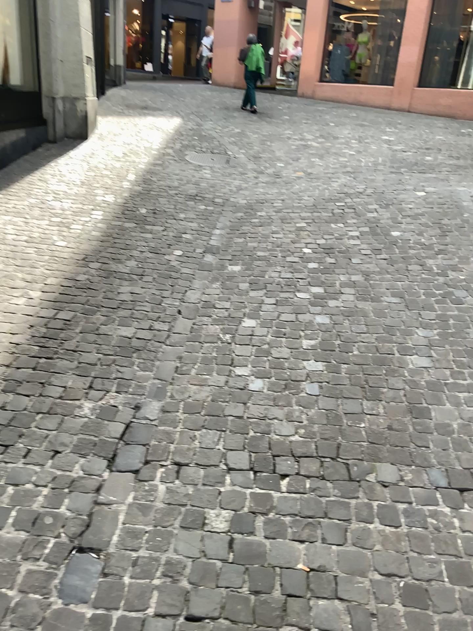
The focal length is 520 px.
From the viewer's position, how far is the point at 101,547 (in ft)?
5.70

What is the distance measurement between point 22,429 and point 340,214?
3.64 meters

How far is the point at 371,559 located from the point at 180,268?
2558mm

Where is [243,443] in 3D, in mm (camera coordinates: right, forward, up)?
(35, 2217, -571)

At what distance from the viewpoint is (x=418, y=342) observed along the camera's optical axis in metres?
2.93

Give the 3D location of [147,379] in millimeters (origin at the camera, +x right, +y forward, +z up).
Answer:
(-437, 2611, -354)

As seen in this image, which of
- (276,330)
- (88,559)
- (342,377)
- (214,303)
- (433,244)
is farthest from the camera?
(433,244)

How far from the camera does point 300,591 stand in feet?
5.28

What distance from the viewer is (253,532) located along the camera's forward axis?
1805 millimetres

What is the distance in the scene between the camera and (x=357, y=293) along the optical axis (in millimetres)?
3506

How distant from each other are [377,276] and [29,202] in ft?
10.7

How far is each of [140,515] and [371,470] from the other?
35.9 inches

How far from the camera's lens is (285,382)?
2.62 meters

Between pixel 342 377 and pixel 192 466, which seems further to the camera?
pixel 342 377

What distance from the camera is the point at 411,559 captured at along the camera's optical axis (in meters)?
1.72

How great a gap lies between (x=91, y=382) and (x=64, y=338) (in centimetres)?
47

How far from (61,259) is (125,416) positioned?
190 centimetres

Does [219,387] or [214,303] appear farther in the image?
[214,303]

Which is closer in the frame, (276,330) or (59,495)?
(59,495)

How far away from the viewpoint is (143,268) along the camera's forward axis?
381cm

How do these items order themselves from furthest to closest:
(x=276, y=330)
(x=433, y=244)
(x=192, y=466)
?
(x=433, y=244)
(x=276, y=330)
(x=192, y=466)

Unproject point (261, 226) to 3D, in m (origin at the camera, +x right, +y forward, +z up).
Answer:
(0.23, 4.70, 0.73)

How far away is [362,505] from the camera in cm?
192
